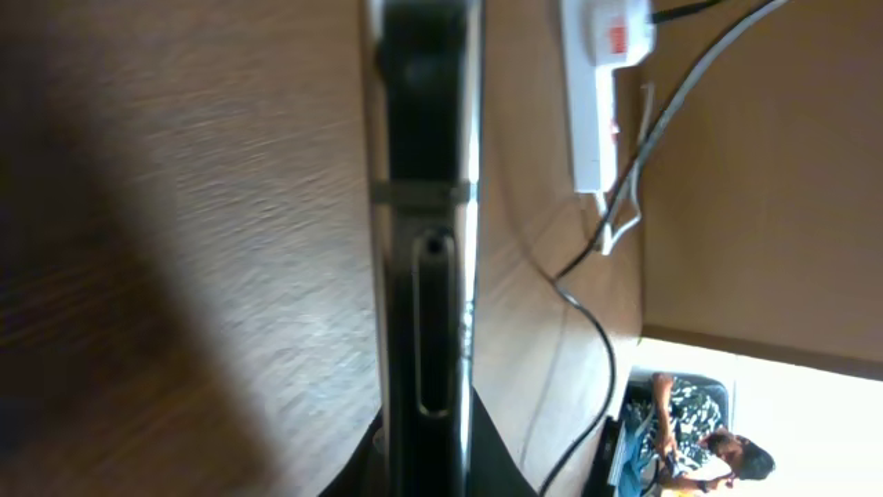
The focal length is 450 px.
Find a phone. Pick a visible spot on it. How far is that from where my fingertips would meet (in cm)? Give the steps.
Where the fingertips would meet: at (438, 408), depth ~ 9.5 cm
Phone: at (421, 33), depth ~ 5.0 cm
Ahead = object depth - fingertip depth = 5.0 - 9.5 = -4.5 cm
Right of the fingertips ~ -0.1 cm
Down from the fingertips ~ -5.8 cm
Total distance = sqrt(ahead**2 + right**2 + down**2) = sqrt((-4.5)**2 + (-0.1)**2 + (-5.8)**2) = 7.3 cm
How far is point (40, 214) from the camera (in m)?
0.09
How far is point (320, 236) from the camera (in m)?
0.15
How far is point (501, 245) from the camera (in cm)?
26.4
